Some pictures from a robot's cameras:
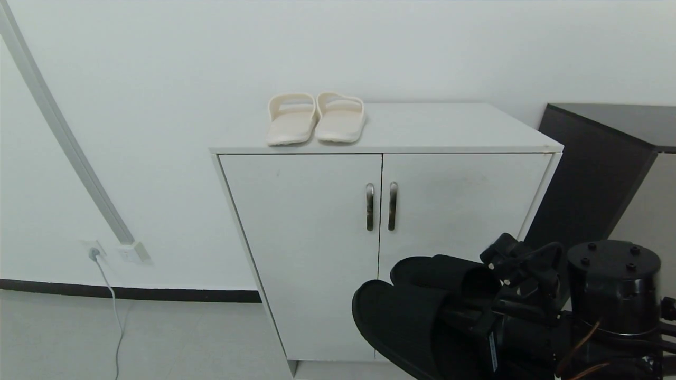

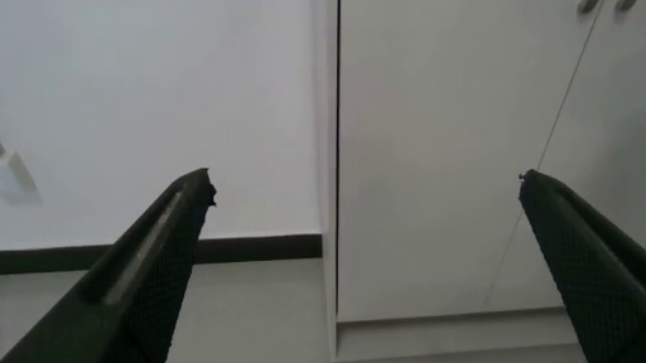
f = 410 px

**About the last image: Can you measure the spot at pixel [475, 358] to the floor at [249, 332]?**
about 16.0 in

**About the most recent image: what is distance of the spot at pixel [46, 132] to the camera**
about 25.4 in

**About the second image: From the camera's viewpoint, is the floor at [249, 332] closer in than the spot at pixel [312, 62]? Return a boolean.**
false

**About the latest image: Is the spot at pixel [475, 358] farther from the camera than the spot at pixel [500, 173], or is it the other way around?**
the spot at pixel [475, 358]

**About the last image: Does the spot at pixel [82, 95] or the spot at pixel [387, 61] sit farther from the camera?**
the spot at pixel [82, 95]

